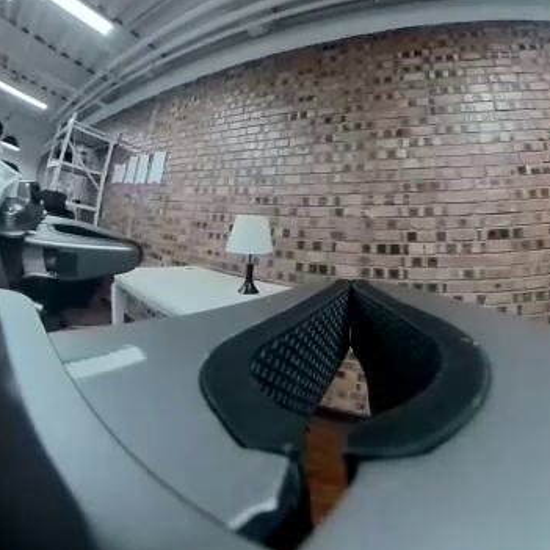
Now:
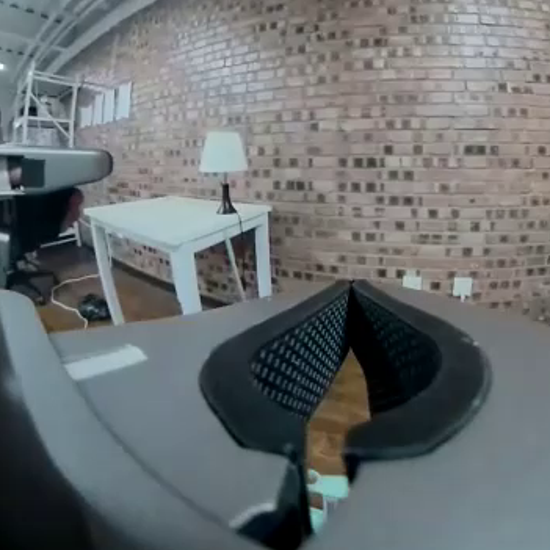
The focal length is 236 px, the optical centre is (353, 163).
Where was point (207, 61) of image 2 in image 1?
[240, 142]
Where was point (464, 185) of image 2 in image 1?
[489, 270]
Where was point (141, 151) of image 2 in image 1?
[169, 217]
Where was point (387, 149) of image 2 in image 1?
[411, 236]
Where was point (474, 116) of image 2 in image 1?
[495, 201]
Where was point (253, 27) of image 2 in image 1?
[284, 115]
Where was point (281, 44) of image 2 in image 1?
[310, 133]
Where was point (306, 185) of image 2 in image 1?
[329, 269]
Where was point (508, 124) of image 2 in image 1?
[529, 206]
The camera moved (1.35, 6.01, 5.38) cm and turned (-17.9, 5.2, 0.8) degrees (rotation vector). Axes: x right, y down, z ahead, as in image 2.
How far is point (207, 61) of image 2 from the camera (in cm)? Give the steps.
Match in image 1: (240, 142)
Lens distortion: too large to triangulate
Estimated depth ≈ 130.3 cm
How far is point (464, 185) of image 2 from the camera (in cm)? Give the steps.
Match in image 1: (489, 270)
Lens distortion: too large to triangulate
Estimated depth ≈ 104.5 cm
